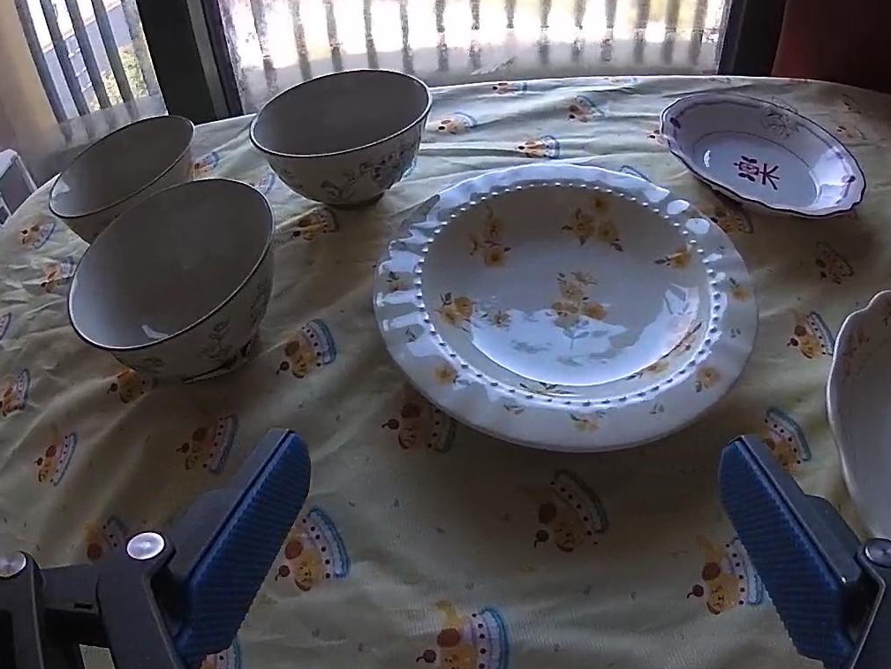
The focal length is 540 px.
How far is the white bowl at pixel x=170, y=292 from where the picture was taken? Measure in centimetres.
26.9 centimetres
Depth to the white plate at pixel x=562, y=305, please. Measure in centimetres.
30.9 centimetres
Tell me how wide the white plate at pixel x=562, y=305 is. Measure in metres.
0.199 metres
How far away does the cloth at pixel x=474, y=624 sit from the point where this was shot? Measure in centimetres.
19.1 centimetres
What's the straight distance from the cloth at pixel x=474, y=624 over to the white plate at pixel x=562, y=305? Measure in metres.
0.179 metres
